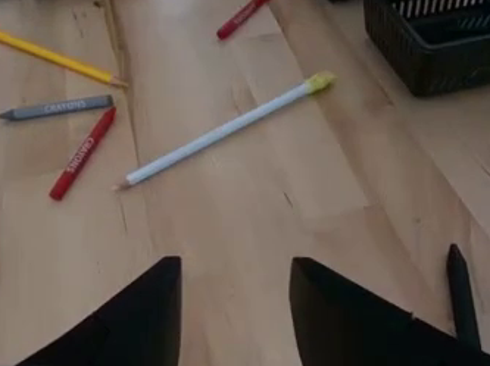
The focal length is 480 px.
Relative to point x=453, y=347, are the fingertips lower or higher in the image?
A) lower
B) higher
B) higher

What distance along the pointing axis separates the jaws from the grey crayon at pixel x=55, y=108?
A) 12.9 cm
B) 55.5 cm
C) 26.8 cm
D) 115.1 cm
C) 26.8 cm

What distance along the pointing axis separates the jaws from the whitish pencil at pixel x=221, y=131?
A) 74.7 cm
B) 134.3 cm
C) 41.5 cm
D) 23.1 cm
D) 23.1 cm

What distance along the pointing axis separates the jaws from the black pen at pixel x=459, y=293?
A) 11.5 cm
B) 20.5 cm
A) 11.5 cm

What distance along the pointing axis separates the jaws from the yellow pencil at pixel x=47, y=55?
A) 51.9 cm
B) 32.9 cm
B) 32.9 cm

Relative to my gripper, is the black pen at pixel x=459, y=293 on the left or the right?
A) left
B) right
B) right

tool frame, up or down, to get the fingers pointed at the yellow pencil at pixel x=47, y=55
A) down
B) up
B) up

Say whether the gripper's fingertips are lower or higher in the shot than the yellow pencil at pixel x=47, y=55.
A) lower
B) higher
A) lower

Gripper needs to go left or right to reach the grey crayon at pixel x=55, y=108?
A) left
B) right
A) left

